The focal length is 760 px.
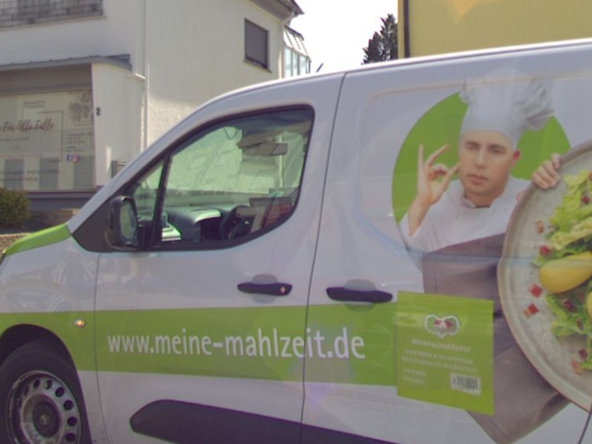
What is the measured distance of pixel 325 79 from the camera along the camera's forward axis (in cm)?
271

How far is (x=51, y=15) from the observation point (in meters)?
18.0

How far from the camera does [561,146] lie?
6.83 feet

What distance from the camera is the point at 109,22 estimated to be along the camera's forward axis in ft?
57.0

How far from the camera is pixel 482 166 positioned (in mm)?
2202

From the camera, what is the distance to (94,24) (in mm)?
17517

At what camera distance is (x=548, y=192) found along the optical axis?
205cm

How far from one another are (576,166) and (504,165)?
0.21m

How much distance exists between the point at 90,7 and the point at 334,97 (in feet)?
53.8

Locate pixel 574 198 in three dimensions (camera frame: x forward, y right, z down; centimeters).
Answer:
(217, 80, -7)

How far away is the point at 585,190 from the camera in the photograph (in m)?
2.01

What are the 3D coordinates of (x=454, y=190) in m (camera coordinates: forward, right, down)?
(2.24, 0.47, -0.09)

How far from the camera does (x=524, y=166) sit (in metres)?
2.14

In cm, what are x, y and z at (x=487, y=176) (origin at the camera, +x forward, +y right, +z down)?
(221, 56, -13)
